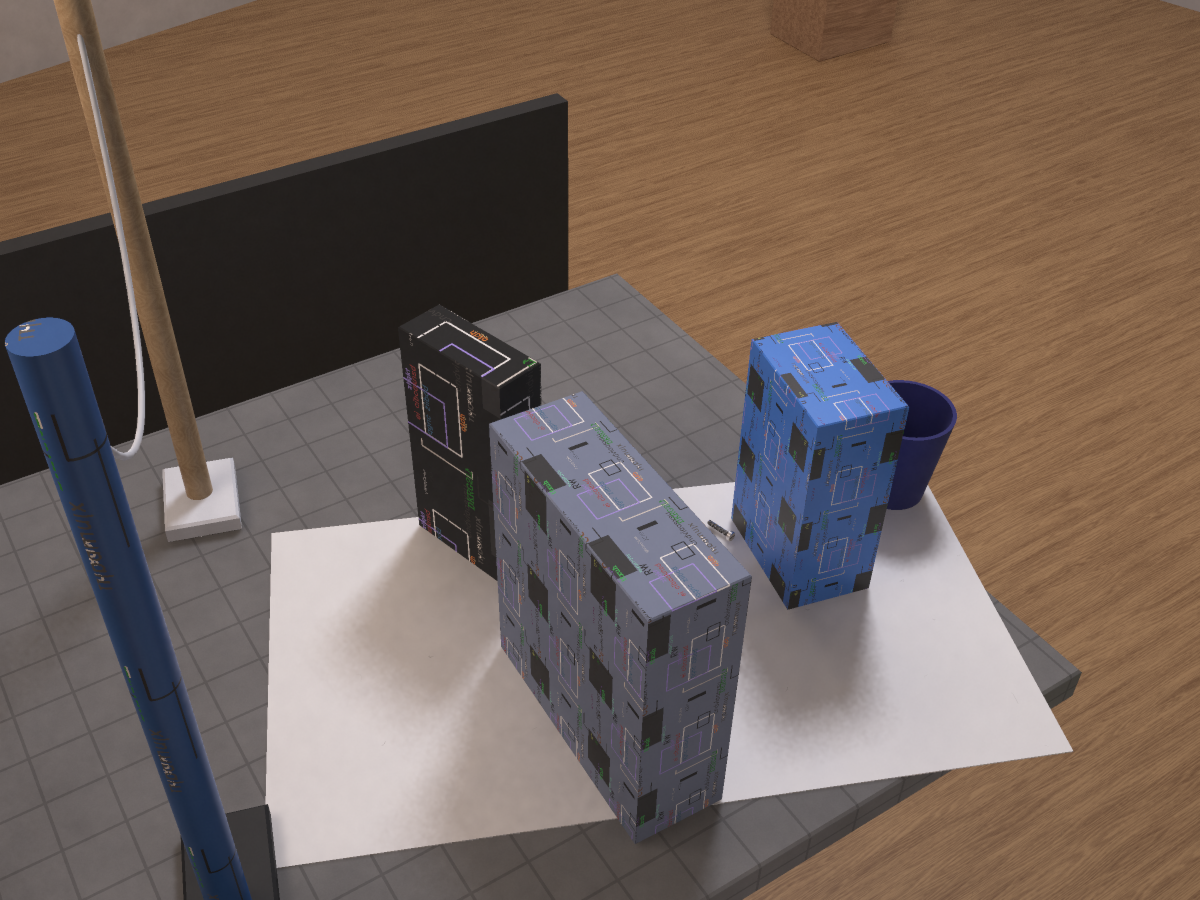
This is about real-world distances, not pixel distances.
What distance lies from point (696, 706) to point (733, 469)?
0.34m

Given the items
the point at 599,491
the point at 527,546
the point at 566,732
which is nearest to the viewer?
the point at 599,491

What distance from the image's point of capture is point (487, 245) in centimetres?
124.9

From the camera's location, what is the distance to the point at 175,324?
110.8 cm

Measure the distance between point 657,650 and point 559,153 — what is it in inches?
27.92

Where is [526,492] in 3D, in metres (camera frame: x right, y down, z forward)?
(-0.041, 0.024, 0.717)

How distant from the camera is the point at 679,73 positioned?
3456 mm

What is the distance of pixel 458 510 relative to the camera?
89.8 centimetres

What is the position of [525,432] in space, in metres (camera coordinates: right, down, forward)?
(-0.042, -0.010, 0.729)

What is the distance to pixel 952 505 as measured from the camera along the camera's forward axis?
2184mm

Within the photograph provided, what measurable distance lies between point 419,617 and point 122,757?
0.21 metres

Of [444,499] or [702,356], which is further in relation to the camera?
[702,356]

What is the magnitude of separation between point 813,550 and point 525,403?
0.720ft

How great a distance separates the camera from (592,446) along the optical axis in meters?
0.72

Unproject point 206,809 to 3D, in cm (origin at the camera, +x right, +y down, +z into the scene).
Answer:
(-19.3, 17.6, 62.7)

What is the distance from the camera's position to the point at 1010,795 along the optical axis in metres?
1.75

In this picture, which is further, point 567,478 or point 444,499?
point 444,499

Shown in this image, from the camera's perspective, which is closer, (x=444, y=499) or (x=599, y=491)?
(x=599, y=491)

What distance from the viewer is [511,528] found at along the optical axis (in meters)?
0.76

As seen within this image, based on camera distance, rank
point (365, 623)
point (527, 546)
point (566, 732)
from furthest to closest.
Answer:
point (365, 623)
point (566, 732)
point (527, 546)

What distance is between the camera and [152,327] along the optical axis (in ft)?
2.77

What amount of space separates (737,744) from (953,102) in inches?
113.87

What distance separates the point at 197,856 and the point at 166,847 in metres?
0.11
